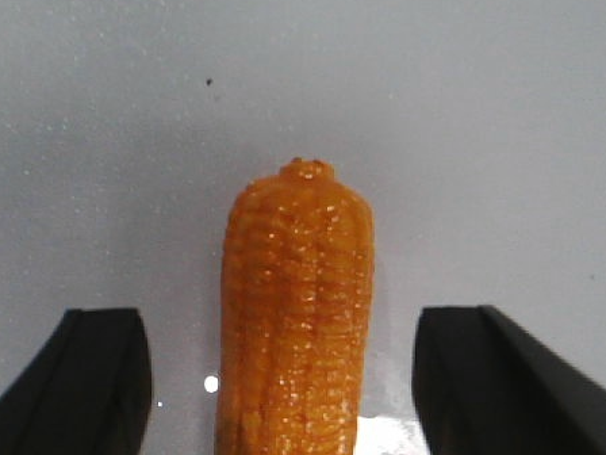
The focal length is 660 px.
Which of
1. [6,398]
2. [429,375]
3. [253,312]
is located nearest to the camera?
[6,398]

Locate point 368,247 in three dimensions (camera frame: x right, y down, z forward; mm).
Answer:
(18, 5, 186)

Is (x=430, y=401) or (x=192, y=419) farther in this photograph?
(x=192, y=419)

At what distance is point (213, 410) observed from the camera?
220 mm

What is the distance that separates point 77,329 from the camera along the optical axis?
103 mm

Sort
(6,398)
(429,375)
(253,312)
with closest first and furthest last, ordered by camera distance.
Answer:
1. (6,398)
2. (429,375)
3. (253,312)

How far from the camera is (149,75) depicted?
0.220 meters

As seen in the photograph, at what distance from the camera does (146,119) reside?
0.722ft

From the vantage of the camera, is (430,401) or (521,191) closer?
(430,401)

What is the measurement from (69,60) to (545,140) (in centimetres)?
16.4

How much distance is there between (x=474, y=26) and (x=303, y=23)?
0.194 ft

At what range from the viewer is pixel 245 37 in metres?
0.224

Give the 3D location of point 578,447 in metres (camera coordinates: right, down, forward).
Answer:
(0.030, 0.024, 0.078)

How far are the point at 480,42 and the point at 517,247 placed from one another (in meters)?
0.071

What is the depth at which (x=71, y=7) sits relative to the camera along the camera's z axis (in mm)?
219

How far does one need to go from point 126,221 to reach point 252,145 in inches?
1.93

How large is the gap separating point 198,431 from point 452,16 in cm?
16.3

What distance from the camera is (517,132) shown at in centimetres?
23.1

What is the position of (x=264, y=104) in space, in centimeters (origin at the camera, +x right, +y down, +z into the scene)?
(-1.3, -4.2, 22.4)

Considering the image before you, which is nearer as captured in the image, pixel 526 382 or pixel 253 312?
pixel 526 382

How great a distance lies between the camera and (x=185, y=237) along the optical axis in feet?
0.723

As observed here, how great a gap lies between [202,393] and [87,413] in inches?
5.42

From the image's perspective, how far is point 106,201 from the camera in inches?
8.59
